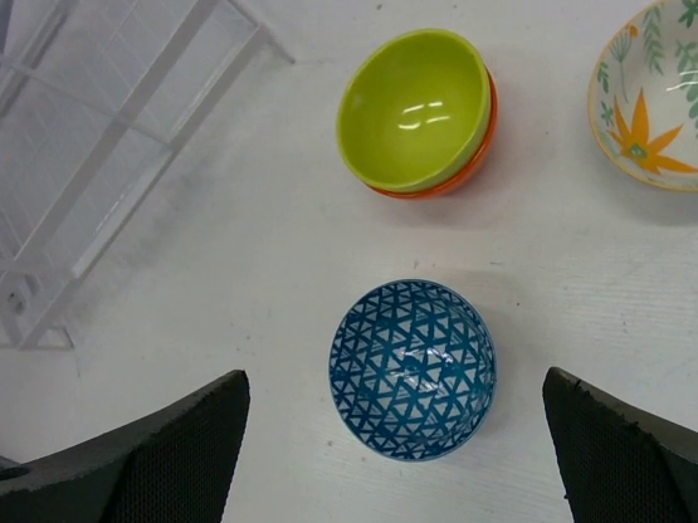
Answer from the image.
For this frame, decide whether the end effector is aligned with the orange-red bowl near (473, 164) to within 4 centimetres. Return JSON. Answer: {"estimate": false}
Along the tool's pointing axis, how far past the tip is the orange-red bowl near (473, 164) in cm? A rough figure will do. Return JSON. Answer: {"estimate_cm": 20}
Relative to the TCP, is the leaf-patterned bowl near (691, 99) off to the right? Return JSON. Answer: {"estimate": true}
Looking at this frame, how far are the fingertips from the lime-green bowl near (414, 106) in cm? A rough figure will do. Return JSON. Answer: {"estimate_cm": 27}
